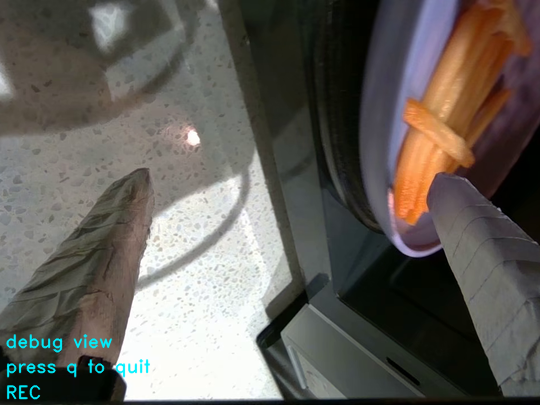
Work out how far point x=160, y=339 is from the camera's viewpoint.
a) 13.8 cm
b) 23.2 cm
b) 23.2 cm
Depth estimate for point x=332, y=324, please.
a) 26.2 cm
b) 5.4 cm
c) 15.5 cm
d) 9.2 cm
a) 26.2 cm
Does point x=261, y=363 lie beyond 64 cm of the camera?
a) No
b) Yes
a) No
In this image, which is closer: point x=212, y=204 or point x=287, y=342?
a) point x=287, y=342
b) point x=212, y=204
b) point x=212, y=204
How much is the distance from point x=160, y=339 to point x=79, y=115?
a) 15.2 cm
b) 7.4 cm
a) 15.2 cm
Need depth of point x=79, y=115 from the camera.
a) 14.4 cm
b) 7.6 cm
a) 14.4 cm
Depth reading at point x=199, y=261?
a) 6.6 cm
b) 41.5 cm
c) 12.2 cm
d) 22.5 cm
d) 22.5 cm
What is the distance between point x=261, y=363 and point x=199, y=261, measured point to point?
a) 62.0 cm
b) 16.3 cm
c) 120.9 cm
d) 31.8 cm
b) 16.3 cm
